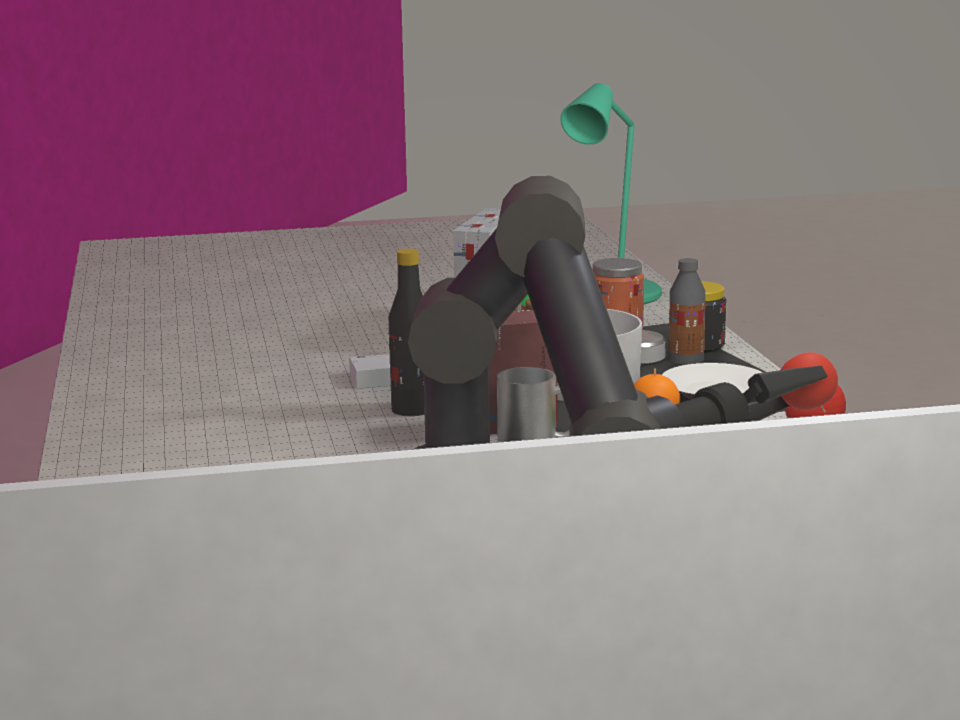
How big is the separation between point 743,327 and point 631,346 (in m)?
2.929

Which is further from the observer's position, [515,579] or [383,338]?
[383,338]

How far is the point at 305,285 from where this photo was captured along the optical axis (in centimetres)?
300.3

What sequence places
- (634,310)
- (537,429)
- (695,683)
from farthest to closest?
1. (634,310)
2. (537,429)
3. (695,683)

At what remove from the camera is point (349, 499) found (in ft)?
5.064

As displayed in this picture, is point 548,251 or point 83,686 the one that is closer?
point 83,686

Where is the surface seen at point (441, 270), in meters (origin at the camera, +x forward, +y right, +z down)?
(3.097, -0.074, -0.171)

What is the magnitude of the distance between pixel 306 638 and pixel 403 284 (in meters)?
0.762

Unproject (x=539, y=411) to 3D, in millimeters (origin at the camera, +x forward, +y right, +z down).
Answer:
(2065, 76, 66)

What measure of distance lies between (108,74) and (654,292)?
9.666 feet

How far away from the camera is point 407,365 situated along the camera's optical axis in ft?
7.392

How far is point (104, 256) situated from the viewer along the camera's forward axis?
3259mm

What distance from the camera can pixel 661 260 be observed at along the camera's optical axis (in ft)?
19.954

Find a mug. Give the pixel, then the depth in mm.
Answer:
[526,404], 2058 mm

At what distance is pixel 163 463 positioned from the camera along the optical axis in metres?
2.110

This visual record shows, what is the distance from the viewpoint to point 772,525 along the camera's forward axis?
164.1 cm

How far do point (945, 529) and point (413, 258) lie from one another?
85.3cm

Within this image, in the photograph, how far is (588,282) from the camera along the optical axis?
72.96 inches
